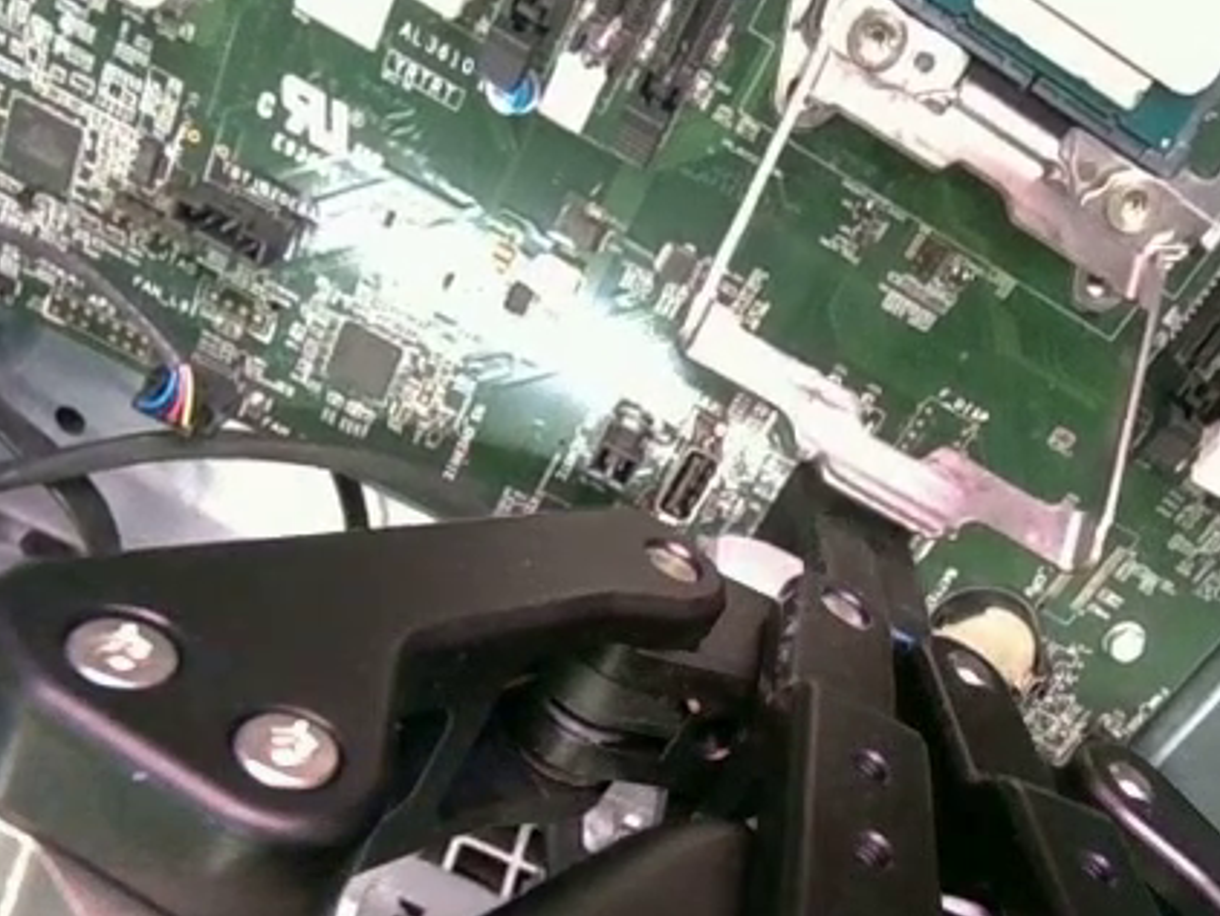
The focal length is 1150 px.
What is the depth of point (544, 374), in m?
0.199
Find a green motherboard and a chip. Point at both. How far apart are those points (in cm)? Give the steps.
Green motherboard: at (446, 278), depth: about 19.1 cm
Chip: at (41, 143), depth: about 18.3 cm
Offset across the image: about 6.7 cm
Depth offset = 19.1 - 18.3 = 0.8 cm
Distance = sqrt(offset across the image^2 + depth offset^2) = sqrt(6.7^2 + 0.8^2) = 6.7 cm
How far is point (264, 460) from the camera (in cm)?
20.1
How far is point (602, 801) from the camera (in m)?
0.125
